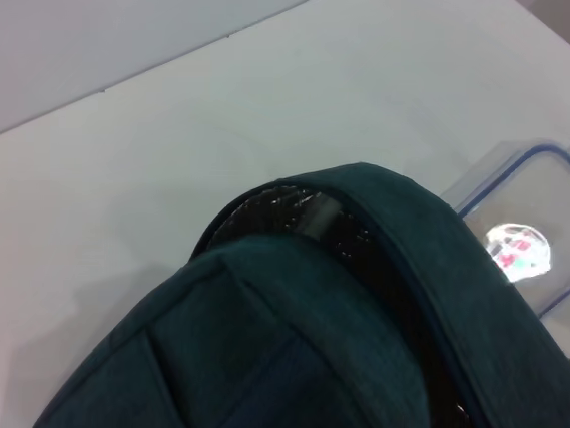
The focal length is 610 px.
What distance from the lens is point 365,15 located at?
2.052ft

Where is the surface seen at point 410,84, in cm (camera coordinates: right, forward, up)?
(12.0, 59.3, 12.5)

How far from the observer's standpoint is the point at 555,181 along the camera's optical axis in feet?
1.933

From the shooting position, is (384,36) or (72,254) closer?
(72,254)

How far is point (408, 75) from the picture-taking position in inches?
23.55

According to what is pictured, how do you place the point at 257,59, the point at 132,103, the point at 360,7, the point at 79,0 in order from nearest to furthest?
the point at 79,0 → the point at 132,103 → the point at 257,59 → the point at 360,7

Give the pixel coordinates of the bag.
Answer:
(285, 347)

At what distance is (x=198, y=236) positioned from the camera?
0.420 meters

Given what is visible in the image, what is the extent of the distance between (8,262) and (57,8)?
0.504ft

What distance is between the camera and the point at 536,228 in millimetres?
545

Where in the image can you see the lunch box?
(535, 238)

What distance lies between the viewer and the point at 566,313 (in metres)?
0.503

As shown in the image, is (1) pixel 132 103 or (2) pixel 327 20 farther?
(2) pixel 327 20

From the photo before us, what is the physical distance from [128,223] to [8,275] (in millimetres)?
81

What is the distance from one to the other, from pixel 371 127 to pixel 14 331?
33.4cm

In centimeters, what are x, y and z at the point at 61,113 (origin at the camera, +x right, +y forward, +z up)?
(-15.9, 43.3, 7.2)

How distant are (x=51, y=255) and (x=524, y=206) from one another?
40.1 centimetres

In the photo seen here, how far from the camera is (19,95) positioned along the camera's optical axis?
39.2cm

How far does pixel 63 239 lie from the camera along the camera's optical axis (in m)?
0.384
